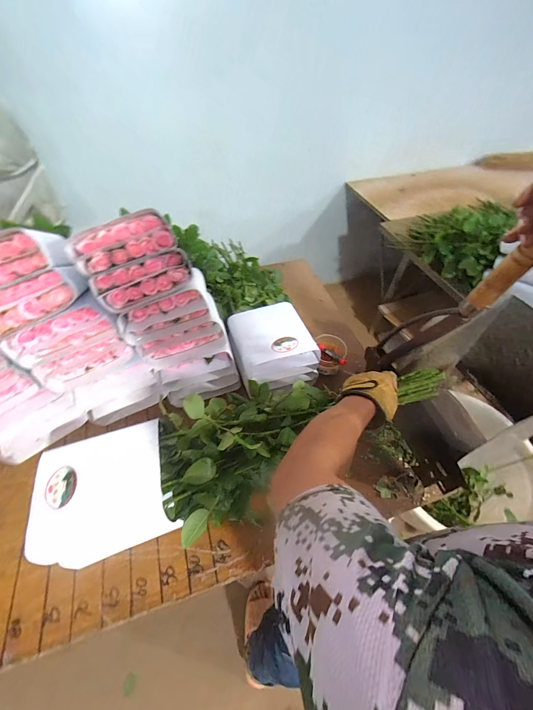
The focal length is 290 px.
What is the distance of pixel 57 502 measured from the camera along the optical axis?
49.3 centimetres

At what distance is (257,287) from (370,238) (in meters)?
1.131

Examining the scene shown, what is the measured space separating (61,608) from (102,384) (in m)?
0.404

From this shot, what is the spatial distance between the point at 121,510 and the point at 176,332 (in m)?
0.359

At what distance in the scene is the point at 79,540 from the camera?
510mm

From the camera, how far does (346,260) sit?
185.8 cm

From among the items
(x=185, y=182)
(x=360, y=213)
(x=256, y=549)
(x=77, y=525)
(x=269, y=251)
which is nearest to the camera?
(x=77, y=525)

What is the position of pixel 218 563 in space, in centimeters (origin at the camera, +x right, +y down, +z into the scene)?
(-9.0, 39.7, 56.9)

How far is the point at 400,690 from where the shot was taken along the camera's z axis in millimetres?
101

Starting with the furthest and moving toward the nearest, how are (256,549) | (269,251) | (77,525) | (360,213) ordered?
(269,251) → (360,213) → (256,549) → (77,525)

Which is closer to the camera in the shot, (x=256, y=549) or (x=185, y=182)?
(x=256, y=549)

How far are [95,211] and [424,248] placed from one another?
1364 millimetres

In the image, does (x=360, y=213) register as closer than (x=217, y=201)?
No

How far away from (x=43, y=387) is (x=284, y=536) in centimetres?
60.7

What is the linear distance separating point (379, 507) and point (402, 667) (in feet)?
1.931

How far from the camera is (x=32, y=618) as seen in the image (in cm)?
51.5

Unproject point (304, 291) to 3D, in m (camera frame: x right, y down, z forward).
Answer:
(0.132, -0.219, 1.003)

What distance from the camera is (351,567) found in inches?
6.19

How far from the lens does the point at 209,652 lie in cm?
103.2

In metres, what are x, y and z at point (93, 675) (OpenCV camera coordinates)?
(-0.535, 0.995, 0.941)

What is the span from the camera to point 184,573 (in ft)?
1.846

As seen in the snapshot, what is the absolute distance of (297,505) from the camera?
24.9 cm

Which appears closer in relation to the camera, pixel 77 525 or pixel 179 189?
pixel 77 525
